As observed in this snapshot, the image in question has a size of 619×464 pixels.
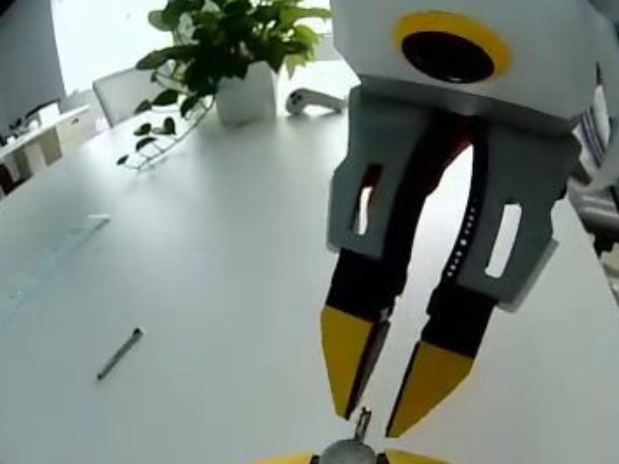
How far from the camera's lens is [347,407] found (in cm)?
13.4

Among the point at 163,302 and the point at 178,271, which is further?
the point at 178,271

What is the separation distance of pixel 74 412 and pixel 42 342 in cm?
10.2

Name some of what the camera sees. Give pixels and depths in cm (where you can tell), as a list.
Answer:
- thin cotter pin (365, 424)
- potted plant (227, 32): 62.7 cm

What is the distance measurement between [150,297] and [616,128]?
0.342m

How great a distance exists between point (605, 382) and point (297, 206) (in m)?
0.328

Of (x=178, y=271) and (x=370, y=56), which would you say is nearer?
(x=370, y=56)

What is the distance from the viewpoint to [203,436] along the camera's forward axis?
17.8 centimetres

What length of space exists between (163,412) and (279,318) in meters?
0.105

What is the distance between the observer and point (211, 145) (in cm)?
64.6

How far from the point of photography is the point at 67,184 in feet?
2.123

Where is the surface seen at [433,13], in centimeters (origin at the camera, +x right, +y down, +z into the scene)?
(2.5, -4.9, 6.7)

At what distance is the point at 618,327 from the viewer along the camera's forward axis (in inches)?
7.87

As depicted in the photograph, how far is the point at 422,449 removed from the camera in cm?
15.8

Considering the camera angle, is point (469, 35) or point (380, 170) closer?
point (469, 35)

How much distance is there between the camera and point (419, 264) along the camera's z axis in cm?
29.0

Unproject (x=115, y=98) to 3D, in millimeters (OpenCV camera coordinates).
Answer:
(-818, -591, 1339)

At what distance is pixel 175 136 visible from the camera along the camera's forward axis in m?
0.754
